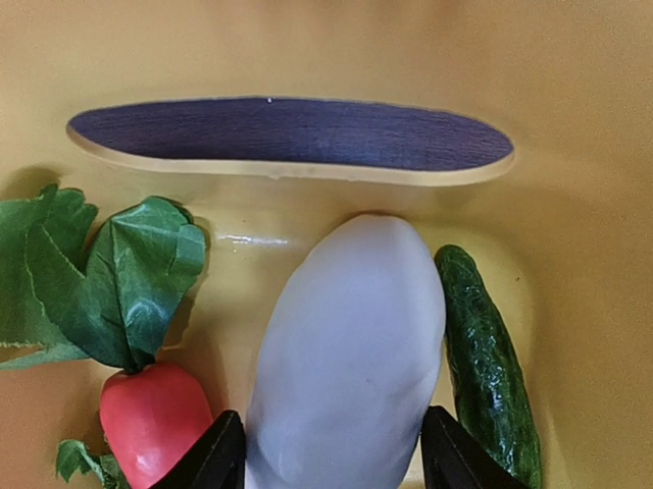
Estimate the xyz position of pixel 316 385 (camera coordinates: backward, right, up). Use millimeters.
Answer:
(-73, -3, -32)

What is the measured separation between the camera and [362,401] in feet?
0.23

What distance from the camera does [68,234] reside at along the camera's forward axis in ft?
0.30

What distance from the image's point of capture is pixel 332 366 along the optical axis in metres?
0.07

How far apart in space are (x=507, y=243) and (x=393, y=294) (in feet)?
0.19

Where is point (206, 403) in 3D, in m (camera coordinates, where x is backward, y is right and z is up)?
(-0.113, -0.046, -0.060)

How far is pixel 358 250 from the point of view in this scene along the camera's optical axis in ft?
0.28

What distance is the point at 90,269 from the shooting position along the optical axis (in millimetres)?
100

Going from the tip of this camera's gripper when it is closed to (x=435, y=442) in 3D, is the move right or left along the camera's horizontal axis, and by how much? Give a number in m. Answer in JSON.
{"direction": "right", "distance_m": 0.025}

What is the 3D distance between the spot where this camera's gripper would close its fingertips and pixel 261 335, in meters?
0.05

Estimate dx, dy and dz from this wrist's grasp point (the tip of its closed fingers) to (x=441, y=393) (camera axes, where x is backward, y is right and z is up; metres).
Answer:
(-0.035, 0.043, -0.007)

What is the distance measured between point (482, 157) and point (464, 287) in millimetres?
66

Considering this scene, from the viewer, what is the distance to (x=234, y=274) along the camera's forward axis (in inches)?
5.16

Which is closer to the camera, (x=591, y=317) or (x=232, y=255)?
(x=591, y=317)

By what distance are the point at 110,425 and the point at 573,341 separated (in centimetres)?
16.3

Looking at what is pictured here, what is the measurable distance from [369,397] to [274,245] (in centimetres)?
7.4

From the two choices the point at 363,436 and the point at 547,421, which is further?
the point at 547,421

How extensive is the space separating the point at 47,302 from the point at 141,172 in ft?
0.19

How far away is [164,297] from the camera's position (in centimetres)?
11.3

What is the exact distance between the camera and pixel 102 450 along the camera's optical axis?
11.5 centimetres

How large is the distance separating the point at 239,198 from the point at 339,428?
6.8cm

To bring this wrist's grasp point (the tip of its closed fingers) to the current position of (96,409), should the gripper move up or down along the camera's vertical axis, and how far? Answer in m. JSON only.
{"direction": "down", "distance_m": 0.023}

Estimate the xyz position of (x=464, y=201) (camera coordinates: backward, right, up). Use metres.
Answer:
(-0.081, 0.033, 0.010)

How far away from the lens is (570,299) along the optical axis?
9.3cm

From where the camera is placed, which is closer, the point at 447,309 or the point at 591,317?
the point at 591,317
